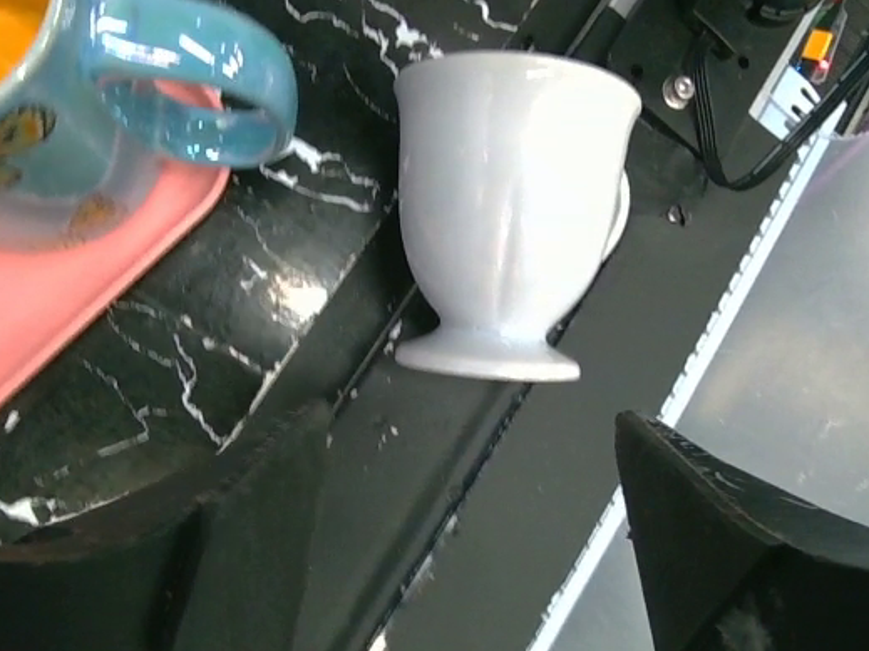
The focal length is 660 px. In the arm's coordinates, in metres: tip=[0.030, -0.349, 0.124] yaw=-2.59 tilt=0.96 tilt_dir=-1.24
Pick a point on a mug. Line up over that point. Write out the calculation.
Mug: at (516, 138)
Where the gripper would land: (393, 404)
Error right in the picture ≈ 0.023 m
Error up in the picture ≈ 0.082 m
Picture right, in the arm's axes = (cos(yaw), sin(yaw)) = (cos(-2.59), sin(-2.59)) = (-0.852, -0.524)
Picture up, in the arm's axes = (-sin(yaw), cos(yaw)) = (0.524, -0.852)
Move = error right × picture right + error up × picture up = 0.023 × (-0.852, -0.524) + 0.082 × (0.524, -0.852) = (0.023, -0.082) m
Target = tip + move = (0.030, -0.349) + (0.023, -0.082) = (0.053, -0.431) m
Length of the move = √(0.023² + (-0.082)²) = 0.085 m
Lined up to begin with (within 0.02 m)? 0.085 ≥ 0.02, so no
